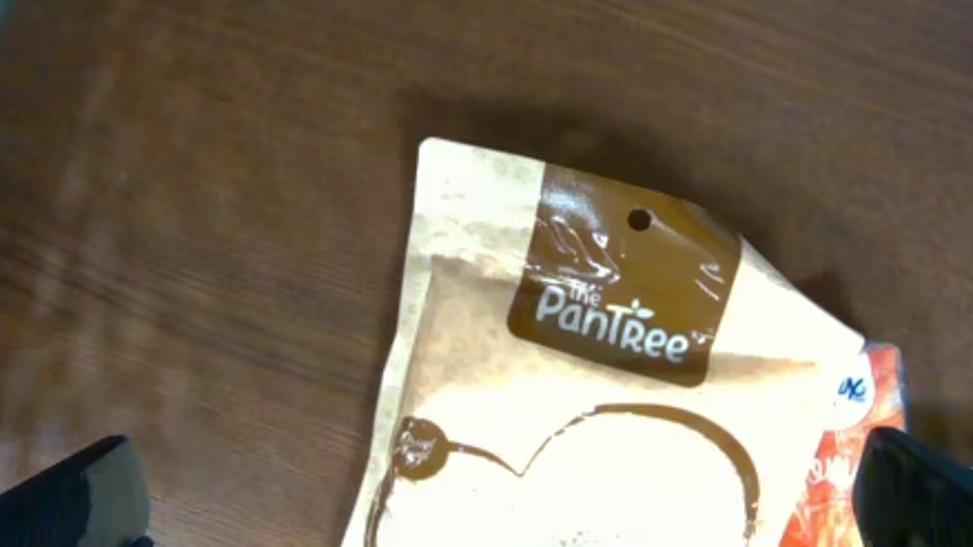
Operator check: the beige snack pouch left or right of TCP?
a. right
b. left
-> a.
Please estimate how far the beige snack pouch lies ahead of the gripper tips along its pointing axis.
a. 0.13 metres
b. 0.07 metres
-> a.
